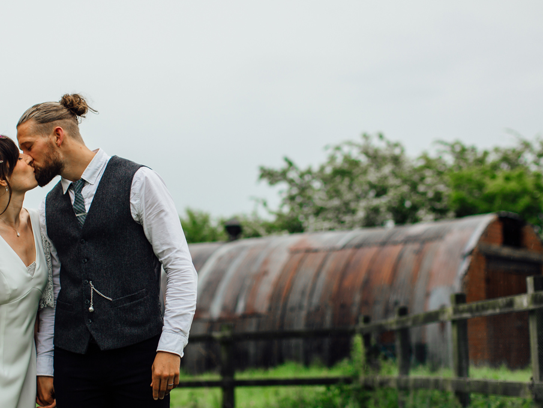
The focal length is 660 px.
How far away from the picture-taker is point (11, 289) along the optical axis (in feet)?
7.96

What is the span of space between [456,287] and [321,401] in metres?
3.54

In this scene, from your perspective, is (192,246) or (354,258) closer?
(354,258)

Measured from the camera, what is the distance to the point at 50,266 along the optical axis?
2.63m

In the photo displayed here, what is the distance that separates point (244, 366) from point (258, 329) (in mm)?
767

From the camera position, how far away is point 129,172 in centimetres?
254

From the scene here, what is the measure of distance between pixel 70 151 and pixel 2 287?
58 centimetres

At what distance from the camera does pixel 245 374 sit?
1079cm

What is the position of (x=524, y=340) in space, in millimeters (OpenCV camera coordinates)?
(1536, 832, 4088)

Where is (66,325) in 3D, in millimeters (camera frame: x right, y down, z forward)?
(-774, 457, 2444)

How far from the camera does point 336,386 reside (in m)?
6.78

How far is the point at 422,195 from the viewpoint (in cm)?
2021

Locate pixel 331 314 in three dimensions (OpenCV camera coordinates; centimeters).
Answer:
(93, 173, 1036)

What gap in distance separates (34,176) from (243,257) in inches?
390

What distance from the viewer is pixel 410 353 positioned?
573 centimetres

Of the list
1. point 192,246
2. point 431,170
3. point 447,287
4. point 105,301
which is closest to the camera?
point 105,301

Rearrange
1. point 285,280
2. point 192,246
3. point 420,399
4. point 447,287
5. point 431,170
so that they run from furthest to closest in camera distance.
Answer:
point 431,170
point 192,246
point 285,280
point 447,287
point 420,399

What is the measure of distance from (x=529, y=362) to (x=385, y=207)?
16.3 meters

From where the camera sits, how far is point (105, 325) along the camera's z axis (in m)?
2.36

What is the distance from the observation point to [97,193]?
8.20ft

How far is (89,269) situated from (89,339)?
257mm

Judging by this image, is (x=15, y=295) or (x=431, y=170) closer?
(x=15, y=295)

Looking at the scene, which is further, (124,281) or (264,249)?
(264,249)
